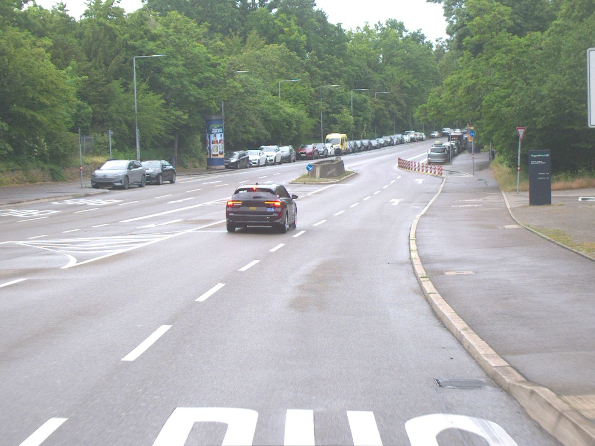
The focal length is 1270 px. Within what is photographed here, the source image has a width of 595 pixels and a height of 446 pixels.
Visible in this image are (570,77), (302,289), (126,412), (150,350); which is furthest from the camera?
(570,77)

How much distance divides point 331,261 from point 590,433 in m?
19.7

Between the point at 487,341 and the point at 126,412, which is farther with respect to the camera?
the point at 487,341

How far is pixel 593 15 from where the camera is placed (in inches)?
2757

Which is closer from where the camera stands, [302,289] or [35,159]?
[302,289]

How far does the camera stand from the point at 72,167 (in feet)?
250

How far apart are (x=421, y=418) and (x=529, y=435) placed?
0.93 metres

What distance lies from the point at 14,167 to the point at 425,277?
4879cm

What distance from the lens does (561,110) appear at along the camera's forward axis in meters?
63.3

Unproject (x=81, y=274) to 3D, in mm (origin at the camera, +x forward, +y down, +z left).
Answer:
(22316, 893, 3795)

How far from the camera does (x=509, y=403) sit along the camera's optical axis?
32.5ft

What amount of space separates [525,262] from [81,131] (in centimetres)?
5632

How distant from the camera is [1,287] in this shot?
19.4 m

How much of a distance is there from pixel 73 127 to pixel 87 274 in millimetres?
57289

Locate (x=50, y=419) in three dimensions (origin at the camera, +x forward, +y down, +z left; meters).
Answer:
(8.66, 1.33, 1.68)

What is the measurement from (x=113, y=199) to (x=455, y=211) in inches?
641

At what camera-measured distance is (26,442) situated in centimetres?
780

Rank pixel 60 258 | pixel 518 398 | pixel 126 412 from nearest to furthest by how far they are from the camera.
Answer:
pixel 126 412 < pixel 518 398 < pixel 60 258

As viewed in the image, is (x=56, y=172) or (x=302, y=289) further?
(x=56, y=172)

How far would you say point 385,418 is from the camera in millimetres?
9088

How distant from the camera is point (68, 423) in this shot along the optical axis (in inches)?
341

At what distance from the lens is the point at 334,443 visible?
815 centimetres

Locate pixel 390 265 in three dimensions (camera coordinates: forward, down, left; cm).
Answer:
(2635, 88, -191)
